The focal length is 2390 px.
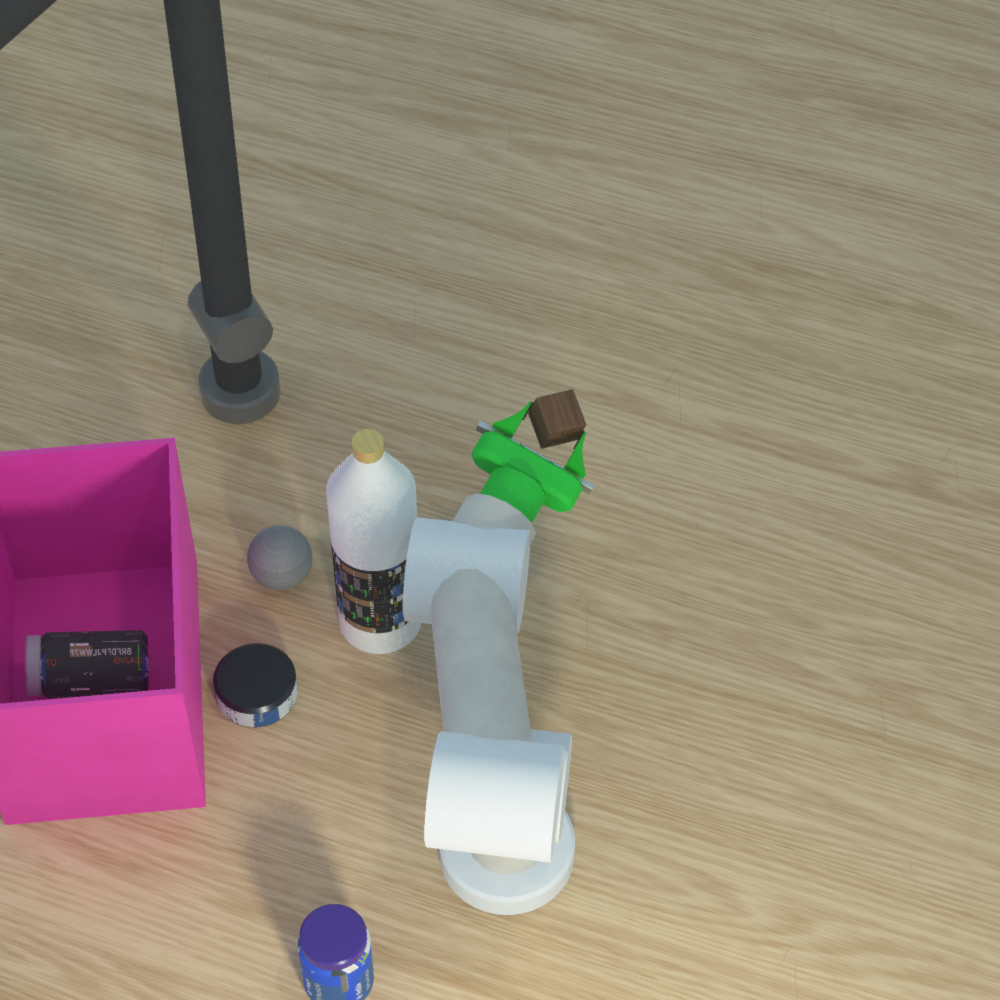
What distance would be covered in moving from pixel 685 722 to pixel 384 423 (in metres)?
0.50

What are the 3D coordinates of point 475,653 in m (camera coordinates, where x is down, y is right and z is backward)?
(0.140, -0.022, -2.176)

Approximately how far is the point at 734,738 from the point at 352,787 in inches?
15.47

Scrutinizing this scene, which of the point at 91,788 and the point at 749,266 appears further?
the point at 749,266

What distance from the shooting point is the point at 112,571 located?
2.56 metres

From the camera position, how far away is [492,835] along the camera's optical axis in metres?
2.06

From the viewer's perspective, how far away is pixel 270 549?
8.205ft

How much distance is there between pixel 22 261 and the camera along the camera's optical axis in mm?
2822

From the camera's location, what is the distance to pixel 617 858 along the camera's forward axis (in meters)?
2.37

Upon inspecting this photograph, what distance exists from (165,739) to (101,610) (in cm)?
29.1

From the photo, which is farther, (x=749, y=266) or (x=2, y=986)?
(x=749, y=266)

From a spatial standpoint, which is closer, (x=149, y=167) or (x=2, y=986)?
(x=2, y=986)

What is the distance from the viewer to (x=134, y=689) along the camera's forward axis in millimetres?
2406

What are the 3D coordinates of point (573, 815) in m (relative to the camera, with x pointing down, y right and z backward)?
(0.316, 0.074, -2.394)

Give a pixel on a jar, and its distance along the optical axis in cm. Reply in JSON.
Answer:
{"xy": [335, 954], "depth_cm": 219.4}

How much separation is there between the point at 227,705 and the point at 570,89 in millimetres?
984

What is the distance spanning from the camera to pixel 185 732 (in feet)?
7.47

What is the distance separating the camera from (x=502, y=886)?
230.9 centimetres
